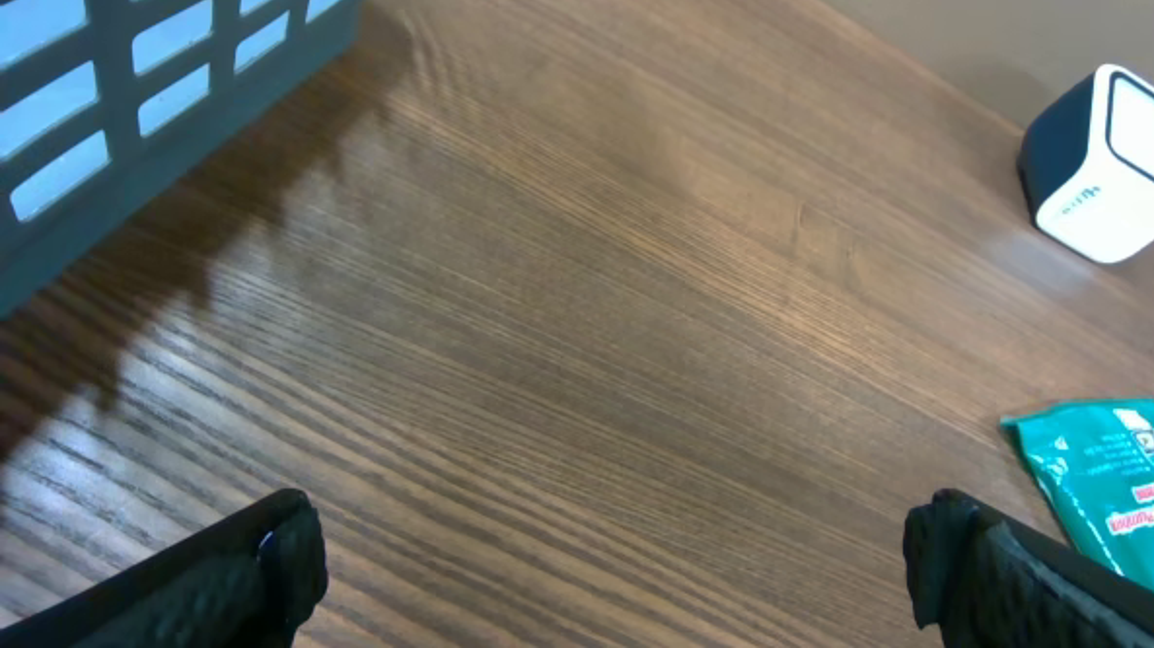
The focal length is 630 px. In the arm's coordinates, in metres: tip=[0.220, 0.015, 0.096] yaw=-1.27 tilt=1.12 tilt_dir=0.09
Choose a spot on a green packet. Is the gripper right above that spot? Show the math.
Green packet: at (1143, 514)
Where the gripper would land: (462, 625)
Error right in the image ≈ 0.322 m
Error up in the image ≈ 0.067 m
Image right, in the arm's axes = (cos(yaw), sin(yaw)) = (cos(-1.27), sin(-1.27)) = (0.296, -0.955)
Image up, in the arm's axes = (-sin(yaw), cos(yaw)) = (0.955, 0.296)
Move = error right × image right + error up × image up = 0.322 × (0.296, -0.955) + 0.067 × (0.955, 0.296) = (0.159, -0.288) m
Target = tip + move = (0.220, 0.015) + (0.159, -0.288) = (0.379, -0.273) m
Length of the move = √(0.159² + (-0.288)²) = 0.329 m
Lined up (within 0.02 m)? 0.329 ≥ 0.02, so no
